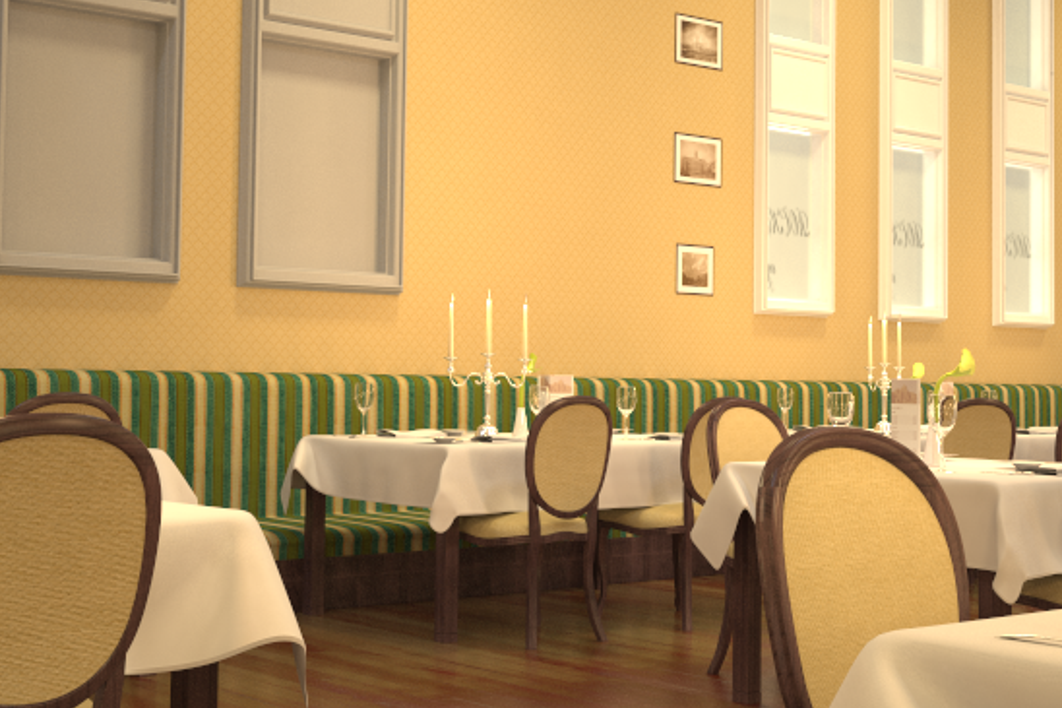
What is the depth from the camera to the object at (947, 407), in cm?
546.1
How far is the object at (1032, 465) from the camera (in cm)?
531.9
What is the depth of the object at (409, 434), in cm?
741.3
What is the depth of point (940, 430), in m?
5.06
